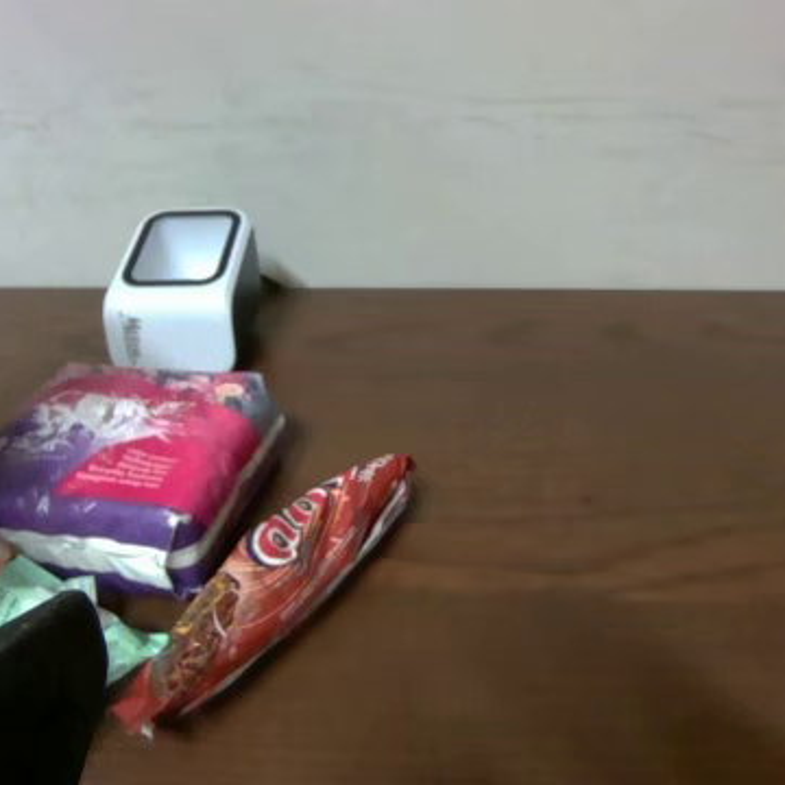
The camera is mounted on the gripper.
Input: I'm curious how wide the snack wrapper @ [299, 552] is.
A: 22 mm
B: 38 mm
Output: B
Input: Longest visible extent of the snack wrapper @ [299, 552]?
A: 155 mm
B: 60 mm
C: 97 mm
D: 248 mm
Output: A
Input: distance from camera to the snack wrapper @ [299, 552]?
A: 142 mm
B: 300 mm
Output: B
